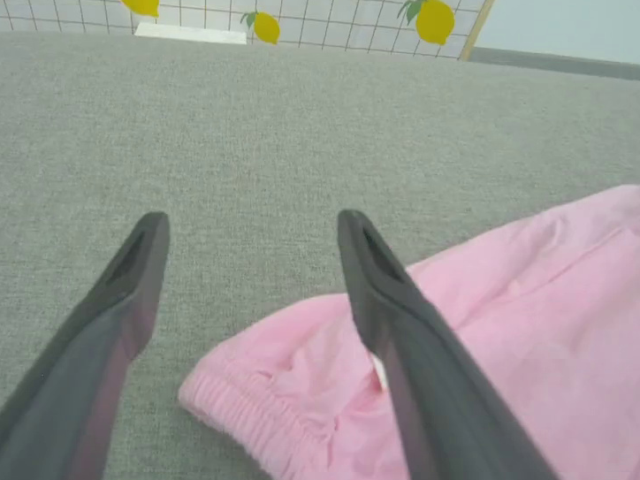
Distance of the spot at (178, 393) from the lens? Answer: 167 mm
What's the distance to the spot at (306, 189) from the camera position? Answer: 248 mm
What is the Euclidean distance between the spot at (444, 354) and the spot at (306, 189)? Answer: 180 mm
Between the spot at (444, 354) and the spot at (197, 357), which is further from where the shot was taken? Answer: The spot at (197, 357)
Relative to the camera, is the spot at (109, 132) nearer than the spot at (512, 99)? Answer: Yes
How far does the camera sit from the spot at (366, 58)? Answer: 366 mm
